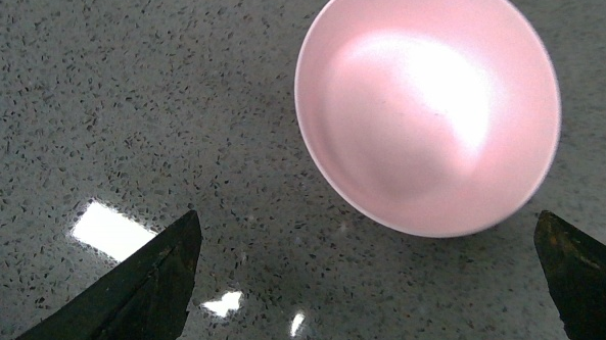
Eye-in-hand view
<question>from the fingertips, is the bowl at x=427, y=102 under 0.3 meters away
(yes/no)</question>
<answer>Yes</answer>
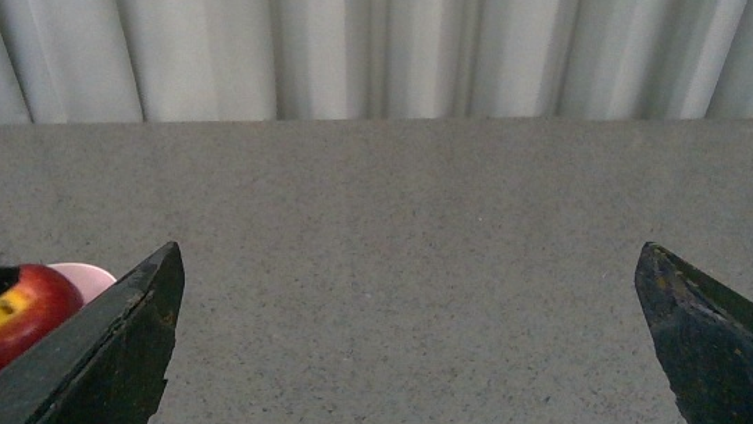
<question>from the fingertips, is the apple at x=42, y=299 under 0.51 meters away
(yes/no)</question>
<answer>Yes</answer>
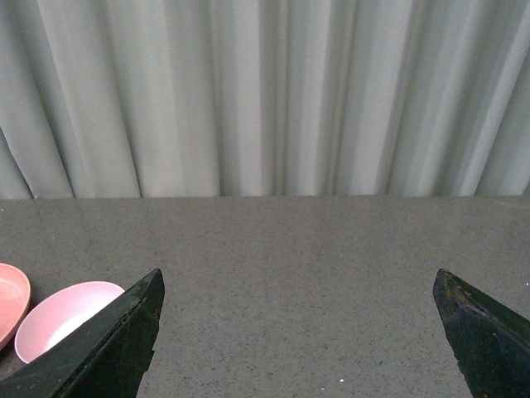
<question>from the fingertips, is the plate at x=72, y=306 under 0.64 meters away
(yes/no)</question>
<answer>Yes</answer>
